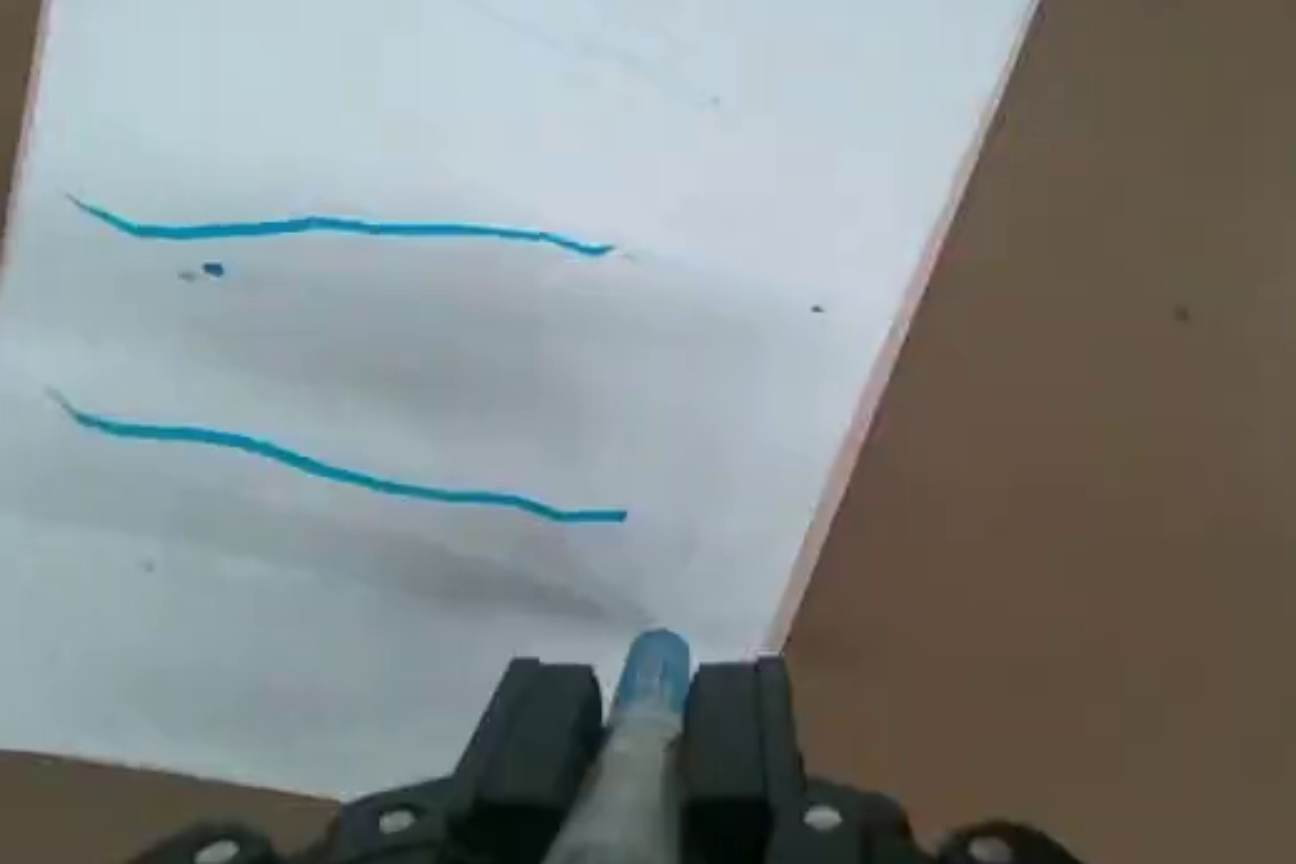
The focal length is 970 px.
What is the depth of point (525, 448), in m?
0.259
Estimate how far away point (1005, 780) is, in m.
0.325
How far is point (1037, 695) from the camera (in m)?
0.317
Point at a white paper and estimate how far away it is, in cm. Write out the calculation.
Pixel: (500, 96)
Endpoints: (12, 188), (900, 346)
Size in pixels = √((900 − 12)² + (346 − 188)²) = 902 px
Actual size ≈ 22.2 cm
Distance = focal length × actual size ÷ size in pixels = 970 × 22.2 ÷ 902 = 23.9 cm
